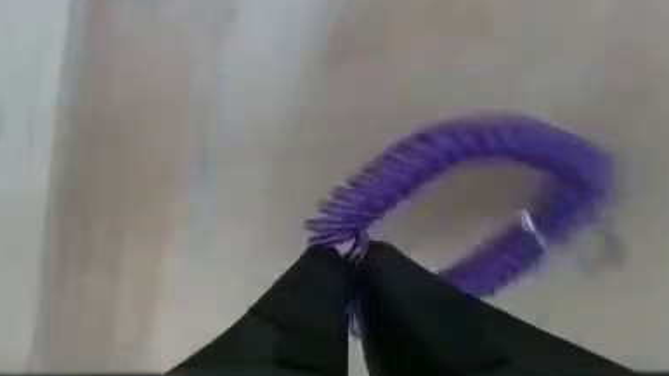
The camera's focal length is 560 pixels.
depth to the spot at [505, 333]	6.9 centimeters
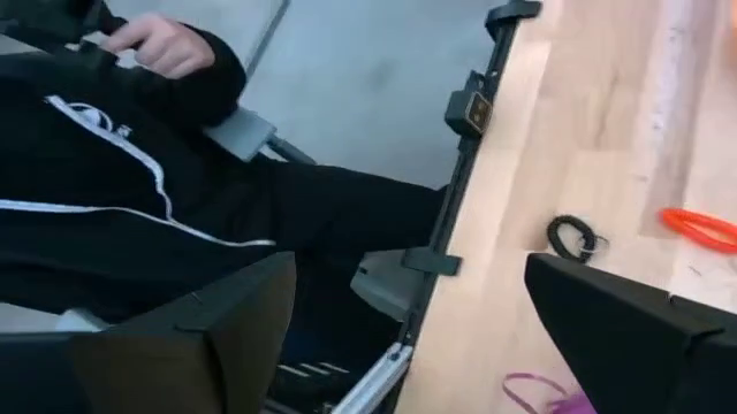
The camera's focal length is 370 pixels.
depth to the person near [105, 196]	42.7 centimeters
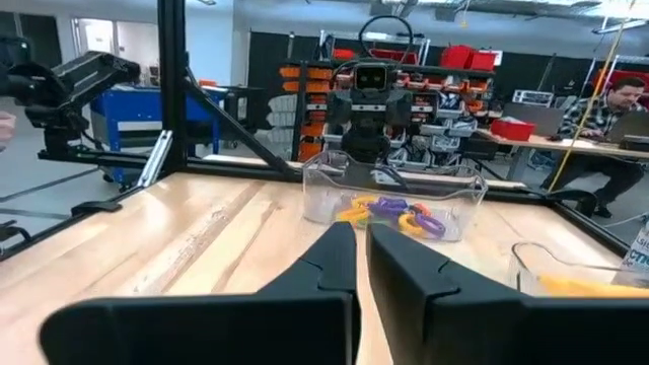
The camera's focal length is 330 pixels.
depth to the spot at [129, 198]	55.3 centimeters
